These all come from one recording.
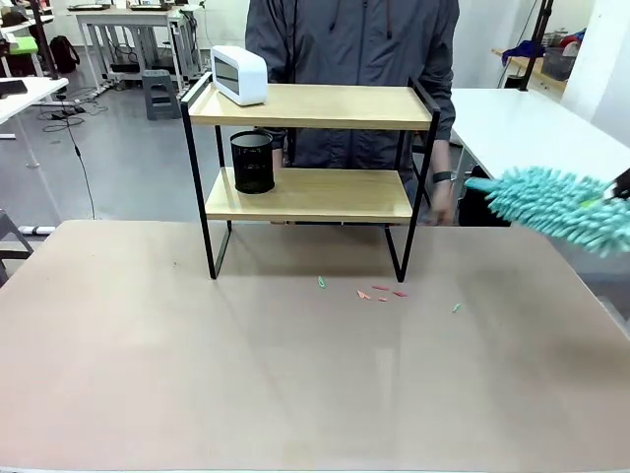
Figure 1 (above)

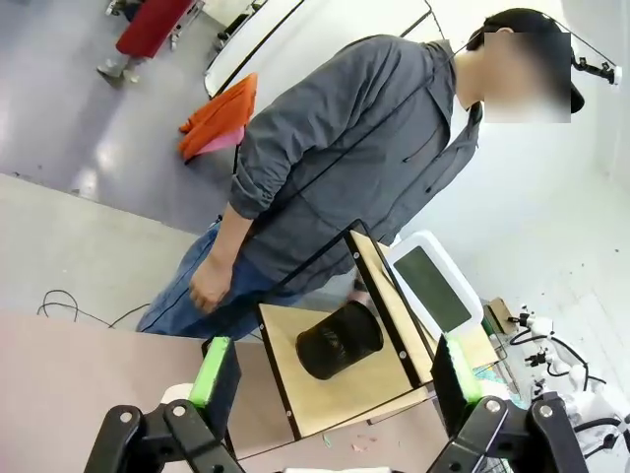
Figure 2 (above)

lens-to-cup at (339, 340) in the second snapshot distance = 1.5 feet.
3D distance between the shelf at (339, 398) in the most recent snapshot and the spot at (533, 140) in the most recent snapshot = 8.2 feet.
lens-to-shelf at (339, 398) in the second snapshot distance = 1.6 feet.
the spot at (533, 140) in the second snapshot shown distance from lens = 7.2 feet.
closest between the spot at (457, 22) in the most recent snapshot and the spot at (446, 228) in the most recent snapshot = The spot at (457, 22) in the most recent snapshot.
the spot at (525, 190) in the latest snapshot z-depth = 8.7 feet.
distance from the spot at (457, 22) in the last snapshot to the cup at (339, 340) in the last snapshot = 7.5 feet.
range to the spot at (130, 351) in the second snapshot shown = 1.5 feet.
